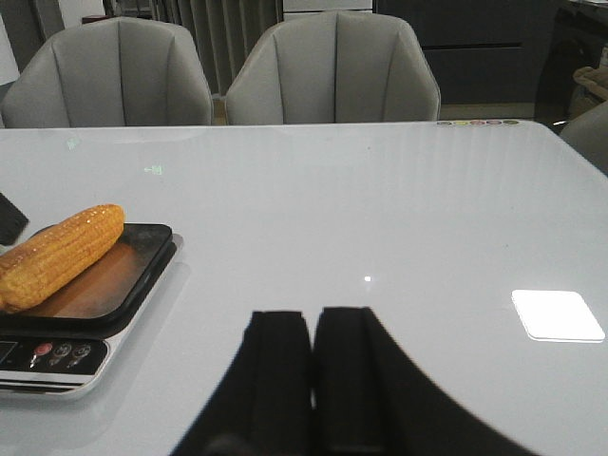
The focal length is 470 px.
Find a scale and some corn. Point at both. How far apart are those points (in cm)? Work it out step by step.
Scale: at (60, 344), depth ≈ 33.8 cm
Corn: at (43, 263), depth ≈ 35.2 cm
Gap in the image plane ≈ 6.0 cm
Depth gap = 35.2 - 33.8 = 1.4 cm
Distance = √(gap in the image plane² + depth gap²) = √(6.0² + 1.4²) = 6.2 cm
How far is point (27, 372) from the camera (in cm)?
31.6
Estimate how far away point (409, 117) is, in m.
1.023
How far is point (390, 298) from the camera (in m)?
0.406
